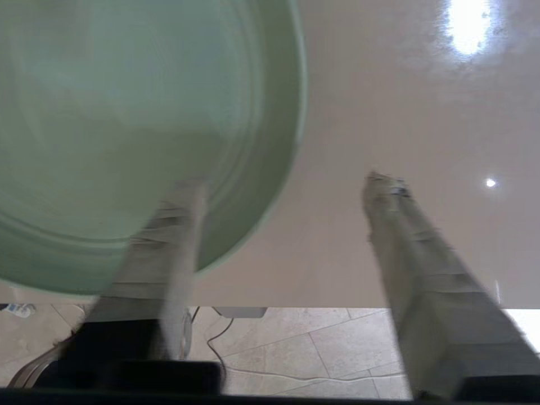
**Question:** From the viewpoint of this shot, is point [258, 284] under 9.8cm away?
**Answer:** nope

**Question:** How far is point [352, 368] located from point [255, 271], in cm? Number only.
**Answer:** 155.1

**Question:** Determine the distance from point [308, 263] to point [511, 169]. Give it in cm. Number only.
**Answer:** 10.3

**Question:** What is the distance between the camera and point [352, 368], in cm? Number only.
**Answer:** 153.7

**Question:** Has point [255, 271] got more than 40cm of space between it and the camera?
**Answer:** nope

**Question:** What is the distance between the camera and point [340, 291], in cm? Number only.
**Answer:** 19.6

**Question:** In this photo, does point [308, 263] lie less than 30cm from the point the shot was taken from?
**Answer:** yep

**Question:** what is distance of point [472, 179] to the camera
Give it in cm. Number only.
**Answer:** 16.8

